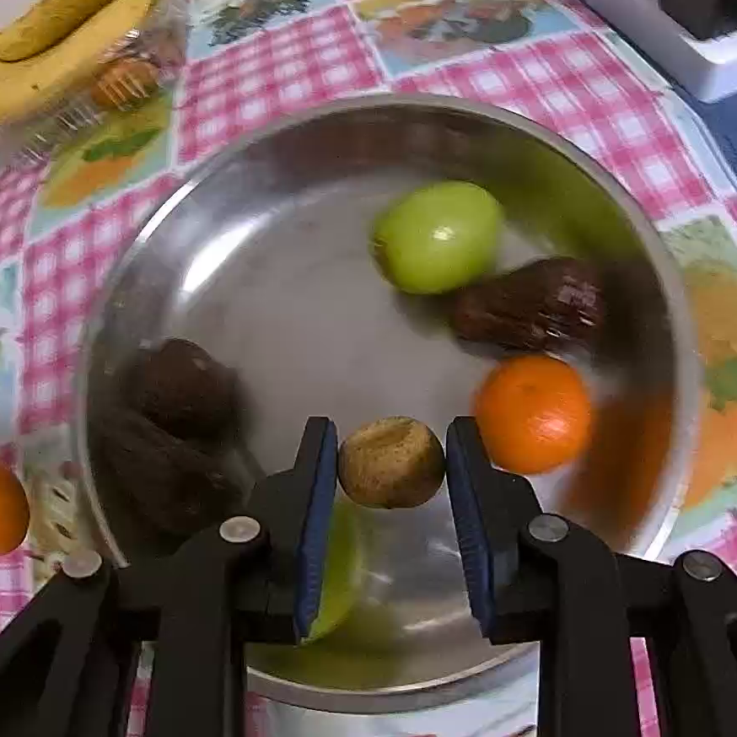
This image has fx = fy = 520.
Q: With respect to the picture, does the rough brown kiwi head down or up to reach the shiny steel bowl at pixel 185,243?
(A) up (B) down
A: (A)
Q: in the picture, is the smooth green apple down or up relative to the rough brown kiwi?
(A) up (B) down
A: (A)
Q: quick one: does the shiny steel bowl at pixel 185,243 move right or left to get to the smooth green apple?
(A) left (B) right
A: (B)
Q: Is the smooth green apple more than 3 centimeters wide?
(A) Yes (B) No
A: (A)
